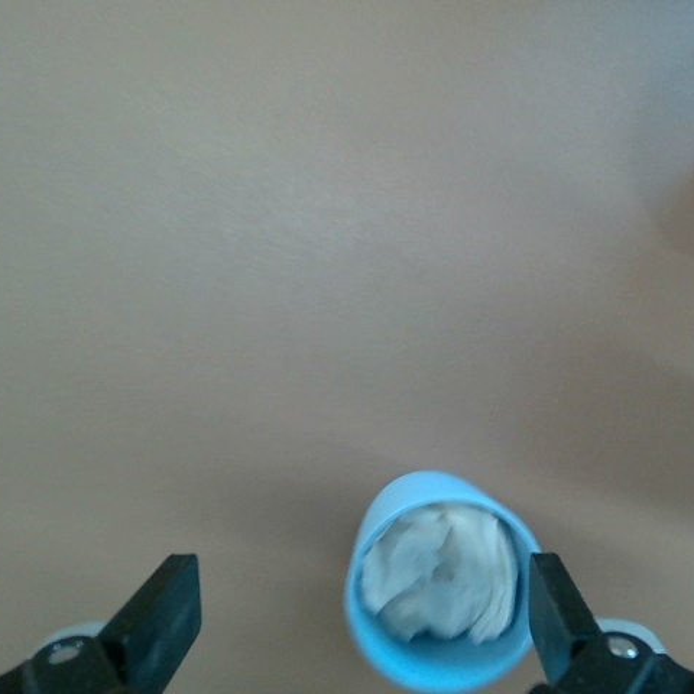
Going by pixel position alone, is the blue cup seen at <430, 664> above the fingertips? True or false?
false
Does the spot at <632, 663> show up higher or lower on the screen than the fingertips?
lower
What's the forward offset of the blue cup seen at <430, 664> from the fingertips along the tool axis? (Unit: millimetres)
65 millimetres
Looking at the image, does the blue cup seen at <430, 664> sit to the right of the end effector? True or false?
true
